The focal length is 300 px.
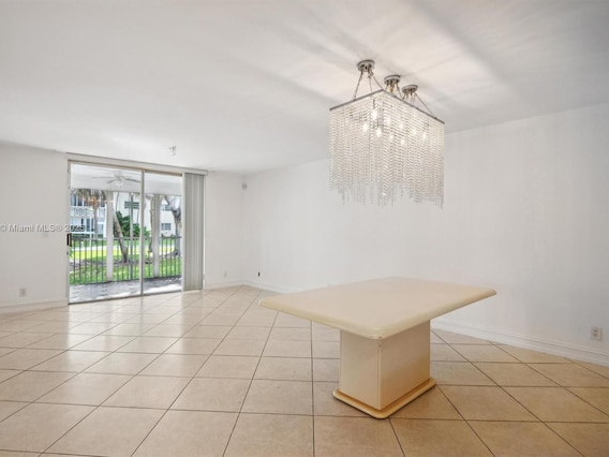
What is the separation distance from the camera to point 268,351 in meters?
2.92

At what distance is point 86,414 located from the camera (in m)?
1.84

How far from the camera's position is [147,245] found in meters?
6.72

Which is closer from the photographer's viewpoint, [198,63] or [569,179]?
[198,63]

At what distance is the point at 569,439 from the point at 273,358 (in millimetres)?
2028

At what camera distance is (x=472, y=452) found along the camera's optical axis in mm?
1643

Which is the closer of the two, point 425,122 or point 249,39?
point 249,39

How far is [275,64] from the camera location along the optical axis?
2072mm

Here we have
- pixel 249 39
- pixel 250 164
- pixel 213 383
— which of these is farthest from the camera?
pixel 250 164

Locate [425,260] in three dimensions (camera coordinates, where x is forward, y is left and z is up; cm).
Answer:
(375, -146, -38)

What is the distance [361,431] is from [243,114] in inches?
109

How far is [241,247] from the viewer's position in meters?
6.35

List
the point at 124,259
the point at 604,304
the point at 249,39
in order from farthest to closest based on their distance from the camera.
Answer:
the point at 124,259
the point at 604,304
the point at 249,39

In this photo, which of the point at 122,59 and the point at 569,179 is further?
the point at 569,179

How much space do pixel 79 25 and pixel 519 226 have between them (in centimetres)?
391

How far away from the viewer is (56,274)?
14.0ft

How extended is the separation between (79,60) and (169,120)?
3.66ft

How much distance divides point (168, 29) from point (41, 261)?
4221 mm

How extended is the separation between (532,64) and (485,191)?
58.5 inches

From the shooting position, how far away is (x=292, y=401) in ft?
6.79

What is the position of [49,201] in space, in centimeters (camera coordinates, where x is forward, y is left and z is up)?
(423, 373, 40)

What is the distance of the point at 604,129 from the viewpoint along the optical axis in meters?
2.77

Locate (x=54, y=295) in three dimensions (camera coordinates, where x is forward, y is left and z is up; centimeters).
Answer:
(426, 369, -98)
